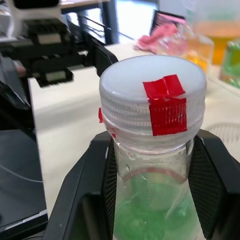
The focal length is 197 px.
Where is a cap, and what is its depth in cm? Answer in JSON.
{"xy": [153, 100], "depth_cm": 5.7}
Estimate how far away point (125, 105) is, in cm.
6.1
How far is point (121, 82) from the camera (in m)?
0.066
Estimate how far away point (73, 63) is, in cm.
19.6
